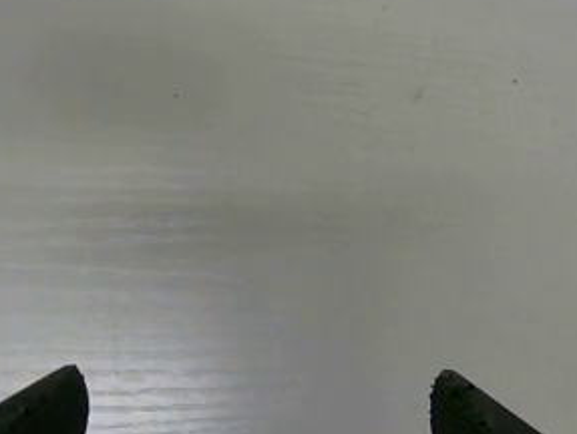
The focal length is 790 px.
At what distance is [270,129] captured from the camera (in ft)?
0.761

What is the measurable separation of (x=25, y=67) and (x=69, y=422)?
0.338 feet

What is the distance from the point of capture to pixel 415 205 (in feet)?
0.846

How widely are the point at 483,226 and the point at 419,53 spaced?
64 millimetres

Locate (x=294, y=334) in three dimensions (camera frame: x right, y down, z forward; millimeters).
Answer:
(2, 37, 248)

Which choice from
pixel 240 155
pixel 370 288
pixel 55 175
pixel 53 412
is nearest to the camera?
pixel 53 412

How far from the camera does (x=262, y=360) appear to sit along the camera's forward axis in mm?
245

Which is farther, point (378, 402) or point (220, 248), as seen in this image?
point (378, 402)

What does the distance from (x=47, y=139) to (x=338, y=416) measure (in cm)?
13.0

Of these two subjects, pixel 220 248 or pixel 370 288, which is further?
pixel 370 288

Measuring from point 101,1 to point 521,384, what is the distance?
200 millimetres

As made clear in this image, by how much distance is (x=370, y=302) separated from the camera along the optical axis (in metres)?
0.257

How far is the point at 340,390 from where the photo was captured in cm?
25.9

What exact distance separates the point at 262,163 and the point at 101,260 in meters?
0.054

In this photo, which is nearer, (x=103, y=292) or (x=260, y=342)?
(x=103, y=292)

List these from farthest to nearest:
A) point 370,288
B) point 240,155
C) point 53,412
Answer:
1. point 370,288
2. point 240,155
3. point 53,412

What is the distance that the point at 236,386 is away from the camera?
9.55 inches

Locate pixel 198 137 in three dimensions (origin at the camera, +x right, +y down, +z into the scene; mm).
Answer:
(-25, -22, 223)

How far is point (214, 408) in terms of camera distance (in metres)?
0.241

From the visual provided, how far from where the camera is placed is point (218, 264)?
0.764ft

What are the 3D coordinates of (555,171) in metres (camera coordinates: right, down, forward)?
(0.094, -0.016, 0.280)

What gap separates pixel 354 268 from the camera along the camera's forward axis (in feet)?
0.829

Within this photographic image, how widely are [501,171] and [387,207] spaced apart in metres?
0.046
